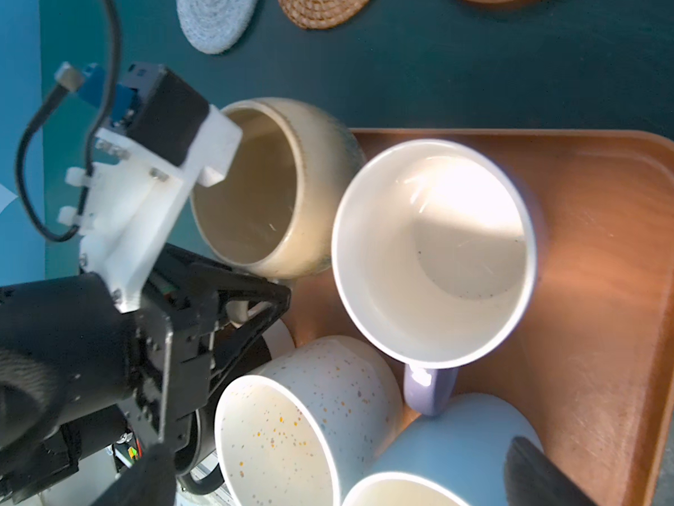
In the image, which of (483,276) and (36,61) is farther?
(36,61)

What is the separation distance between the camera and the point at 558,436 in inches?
8.36

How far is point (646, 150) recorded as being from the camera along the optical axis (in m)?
0.18

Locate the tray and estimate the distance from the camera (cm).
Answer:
(634,285), 18.7 cm

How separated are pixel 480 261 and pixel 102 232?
0.637 feet

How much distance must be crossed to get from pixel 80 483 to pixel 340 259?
659mm

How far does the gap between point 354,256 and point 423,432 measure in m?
0.08

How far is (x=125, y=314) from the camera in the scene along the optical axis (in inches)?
5.96

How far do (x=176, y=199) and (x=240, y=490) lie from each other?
0.556 feet

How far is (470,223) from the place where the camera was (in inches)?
8.85

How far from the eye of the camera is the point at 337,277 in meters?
0.18

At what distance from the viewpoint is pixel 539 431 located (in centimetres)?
21.7

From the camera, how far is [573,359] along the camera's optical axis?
0.20 meters

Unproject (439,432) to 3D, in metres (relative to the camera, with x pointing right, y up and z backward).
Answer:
(0.048, -0.078, -0.179)

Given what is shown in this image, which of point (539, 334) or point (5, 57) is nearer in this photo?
point (539, 334)

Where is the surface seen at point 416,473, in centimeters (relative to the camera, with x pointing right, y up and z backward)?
(3.1, -8.1, -15.0)

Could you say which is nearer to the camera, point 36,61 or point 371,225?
point 371,225

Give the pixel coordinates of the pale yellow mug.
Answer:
(274, 192)

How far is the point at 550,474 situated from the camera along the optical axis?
79mm
